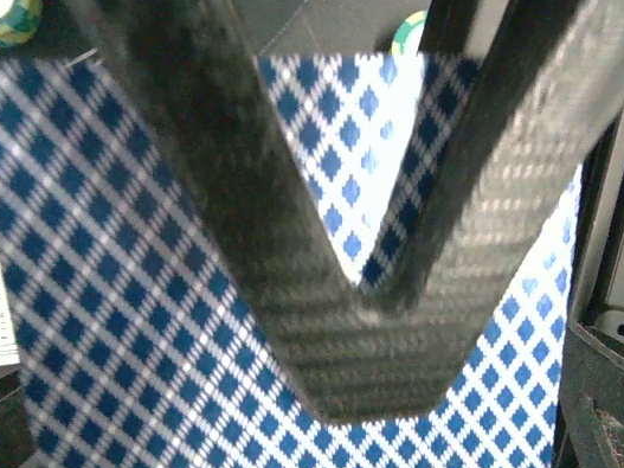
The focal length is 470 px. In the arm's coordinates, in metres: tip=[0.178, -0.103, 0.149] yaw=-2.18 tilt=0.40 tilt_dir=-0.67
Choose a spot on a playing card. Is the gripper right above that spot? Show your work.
Playing card: pixel (107, 306)
Going straight down, the gripper lands at: (346, 352)
Offset right in the image ≈ -0.027 m
Offset up in the image ≈ 0.023 m
Image right, in the arm's axes = (cos(yaw), sin(yaw)) = (cos(-2.18), sin(-2.18)) = (-0.572, -0.820)
Image up, in the arm's axes = (-sin(yaw), cos(yaw)) = (0.820, -0.572)
Move = offset right × image right + offset up × image up = -0.027 × (-0.572, -0.820) + 0.023 × (0.820, -0.572) = (0.034, 0.009) m
Target = tip + move = (0.178, -0.103) + (0.034, 0.009) = (0.212, -0.094) m
Length of the move = √(0.034² + 0.009²) = 0.035 m
Lined up (within 0.02 m)? 0.035 ≥ 0.02, so no
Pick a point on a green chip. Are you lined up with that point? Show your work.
Green chip: pixel (410, 30)
Going straight down, the gripper lands at: (346, 352)
Offset right in the image ≈ 0.031 m
Offset up in the image ≈ 0.104 m
Image right, in the arm's axes = (cos(yaw), sin(yaw)) = (cos(-2.18), sin(-2.18)) = (-0.572, -0.820)
Image up, in the arm's axes = (-sin(yaw), cos(yaw)) = (0.820, -0.572)
Move = offset right × image right + offset up × image up = 0.031 × (-0.572, -0.820) + 0.104 × (0.820, -0.572) = (0.068, -0.085) m
Target = tip + move = (0.178, -0.103) + (0.068, -0.085) = (0.246, -0.188) m
Length of the move = √(0.068² + (-0.085)²) = 0.109 m
Lined up (within 0.02 m)? 0.109 ≥ 0.02, so no
